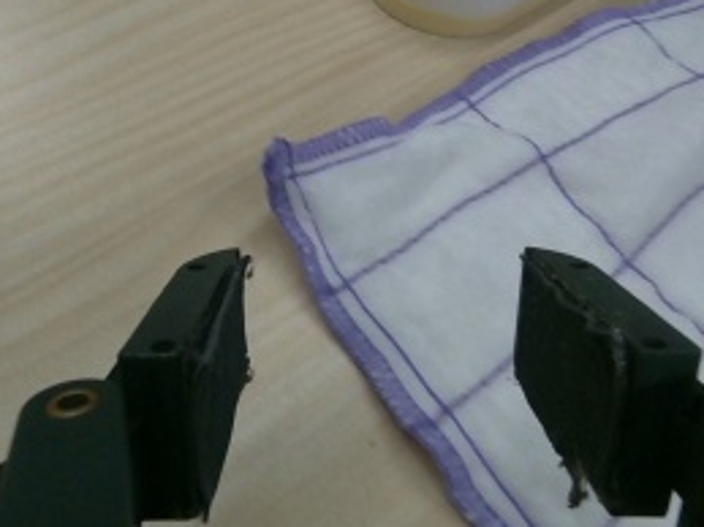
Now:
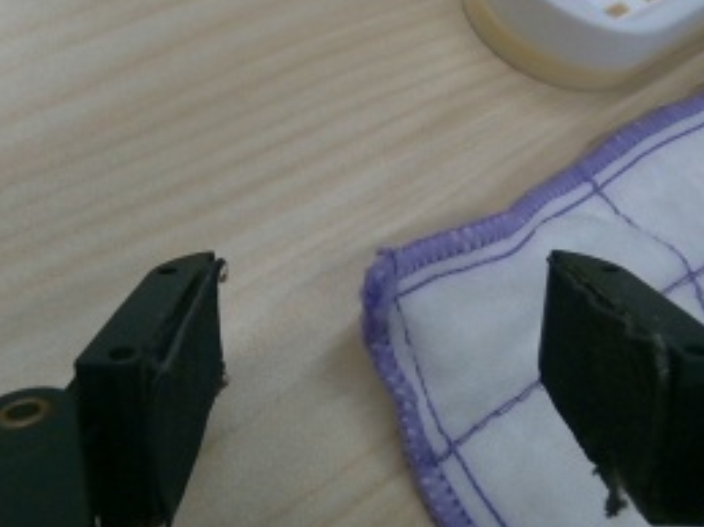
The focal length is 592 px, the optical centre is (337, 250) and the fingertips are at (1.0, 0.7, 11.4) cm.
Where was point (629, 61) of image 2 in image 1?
[497, 9]
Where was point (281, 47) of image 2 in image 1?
[215, 26]
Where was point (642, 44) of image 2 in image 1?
out of view
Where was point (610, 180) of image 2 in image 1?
[482, 99]
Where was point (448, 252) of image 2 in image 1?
[337, 146]
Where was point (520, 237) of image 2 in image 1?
[401, 136]
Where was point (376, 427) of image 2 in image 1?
[284, 270]
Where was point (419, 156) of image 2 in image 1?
[325, 91]
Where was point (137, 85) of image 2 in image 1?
[102, 61]
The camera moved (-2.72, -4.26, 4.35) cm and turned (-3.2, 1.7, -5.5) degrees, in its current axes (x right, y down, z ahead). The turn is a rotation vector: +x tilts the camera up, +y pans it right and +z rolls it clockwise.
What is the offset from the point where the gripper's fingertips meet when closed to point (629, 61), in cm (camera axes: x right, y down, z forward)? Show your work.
Same point in image 1: (497, 9)
Lens distortion: small
Without the rotation = (497, 9) rotated by (3.2, -1.7, 5.5) degrees = (506, -12)
Shift in x = 506 - 629 = -123 px
Pixels from centre = 506 - 337 = 169 px
Depth = (focal length · move right - pixels from centre · move ahead) / shift = (592 · (-2.72) - 169 · 4.35) / (-123) = (-1610.24 - 735.15) / (-123) = -2345.39 / (-123) = 19.1 cm
Right of the camera = (x - centre x) · depth / focal length = (629 - 337) · 19.1 / 592 = 9.4 cm
Down from the camera = (y - centre y) · depth / focal length = (61 - 250) · 19.1 / 592 = -6.1 cm
Offset = (right, down, depth) - fingertips = (9.4, -6.1, 19.1) - (1.0, 0.7, 11.4) = (8.4, -6.8, 7.7) cm
Is that point where the fingertips would close? no
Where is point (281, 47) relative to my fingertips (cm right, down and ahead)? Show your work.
Same point in image 1: (215, 26)
Lens distortion: small
Without the rotation = (215, 26) rotated by (3.2, -1.7, 5.5) degrees = (218, -26)
Shift in y = -26 - 47 = -73 px
Pixels from centre = -26 - 250 = -276 px
Depth = (focal length · move down - pixels from centre · move ahead) / shift = (592 · (-4.26) - (-276) · 4.35) / (-73) = (-2521.92 - (-1200.6)) / (-73) = -1321.32 / (-73) = 18.1 cm
Right of the camera = (x - centre x) · depth / focal length = (281 - 337) · 18.1 / 592 = -1.7 cm
Down from the camera = (y - centre y) · depth / focal length = (47 - 250) · 18.1 / 592 = -6.2 cm
Offset = (right, down, depth) - fingertips = (-1.7, -6.2, 18.1) - (1.0, 0.7, 11.4) = (-2.7, -6.9, 6.7) cm
Is that point where the fingertips would close? no
